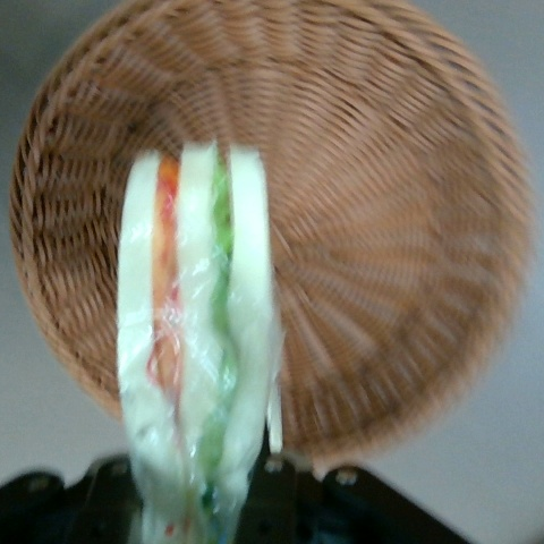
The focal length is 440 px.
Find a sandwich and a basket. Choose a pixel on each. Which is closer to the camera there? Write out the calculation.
Sandwich: pixel (197, 340), depth: about 11.9 cm
Basket: pixel (375, 227), depth: about 27.5 cm
Comparison: 11.9 < 27.5
Answer: sandwich
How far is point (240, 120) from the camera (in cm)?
25.9
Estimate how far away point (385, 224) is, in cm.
27.3
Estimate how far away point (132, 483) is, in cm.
11.8
